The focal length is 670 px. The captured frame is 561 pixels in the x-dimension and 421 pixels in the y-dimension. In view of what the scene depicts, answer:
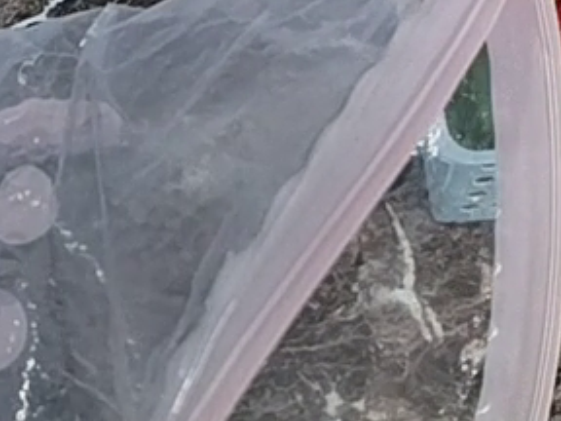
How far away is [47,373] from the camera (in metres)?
0.30

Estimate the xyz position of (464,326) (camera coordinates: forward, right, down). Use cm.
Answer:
(29.9, 8.5, 5.3)

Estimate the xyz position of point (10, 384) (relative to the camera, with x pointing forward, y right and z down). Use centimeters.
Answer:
(29.8, -12.6, 8.7)

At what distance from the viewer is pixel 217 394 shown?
0.294 ft

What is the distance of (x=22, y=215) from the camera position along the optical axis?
1.109 feet

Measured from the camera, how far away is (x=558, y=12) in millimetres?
309

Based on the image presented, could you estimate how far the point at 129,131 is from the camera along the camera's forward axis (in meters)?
0.35

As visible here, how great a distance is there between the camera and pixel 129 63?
1.214 feet

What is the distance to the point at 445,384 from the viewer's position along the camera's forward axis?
0.949ft

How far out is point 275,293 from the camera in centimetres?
9.6

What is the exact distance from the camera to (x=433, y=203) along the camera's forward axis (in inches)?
12.29

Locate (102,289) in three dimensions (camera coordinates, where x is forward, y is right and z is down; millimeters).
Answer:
(320, -87, 40)

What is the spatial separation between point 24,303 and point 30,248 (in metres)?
0.03

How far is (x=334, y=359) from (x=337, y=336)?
11 mm
